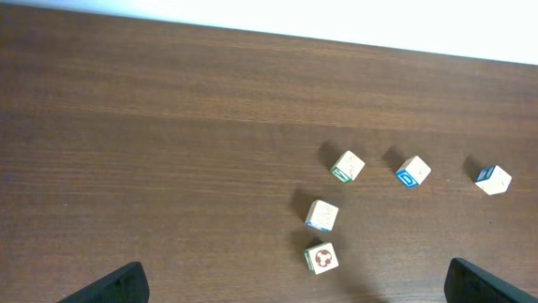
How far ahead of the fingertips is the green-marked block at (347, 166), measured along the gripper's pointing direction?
The green-marked block at (347, 166) is 11.7 inches ahead.
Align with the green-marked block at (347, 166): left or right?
Right.
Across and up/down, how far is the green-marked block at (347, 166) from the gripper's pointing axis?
It's 2.6 inches right and 4.1 inches down in the gripper's frame.
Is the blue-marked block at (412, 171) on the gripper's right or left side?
From what I can see, right.
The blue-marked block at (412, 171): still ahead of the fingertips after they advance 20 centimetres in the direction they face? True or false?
True
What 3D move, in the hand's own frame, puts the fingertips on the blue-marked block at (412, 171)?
Measured from the fingertips in the gripper's own frame, the blue-marked block at (412, 171) lies 6.3 inches right, 4.6 inches down and 12.3 inches forward.
